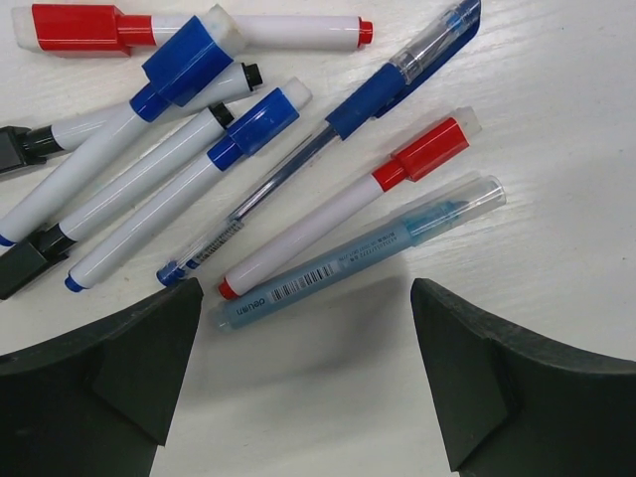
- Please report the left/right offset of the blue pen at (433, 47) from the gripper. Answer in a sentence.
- Laterally, the blue pen at (433, 47) lies away from the gripper tips by 1.8 inches right.
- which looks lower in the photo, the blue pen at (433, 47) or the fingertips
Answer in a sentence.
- The fingertips are lower in the photo.
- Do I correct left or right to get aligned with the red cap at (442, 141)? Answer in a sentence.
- Compared with the jaws, the red cap at (442, 141) is off to the right.
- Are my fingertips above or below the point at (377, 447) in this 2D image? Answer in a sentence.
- The fingertips appear above the point at (377, 447) in the 2D image.
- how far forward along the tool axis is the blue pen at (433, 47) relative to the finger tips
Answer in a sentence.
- The gripper's remaining advance to be level with the blue pen at (433, 47) is 2.1 inches.
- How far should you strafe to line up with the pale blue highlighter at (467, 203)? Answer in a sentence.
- The horizontal offset in the image from the tool tip to the pale blue highlighter is 2.5 inches right.
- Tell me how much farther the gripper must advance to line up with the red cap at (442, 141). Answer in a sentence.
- In the pointing direction, the distance still to close between the jaws and the red cap at (442, 141) is 1.2 inches.
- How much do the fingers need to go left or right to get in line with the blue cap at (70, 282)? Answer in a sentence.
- I need to move sideways to line up with the blue cap at (70, 282), and the move is 3.3 inches left.
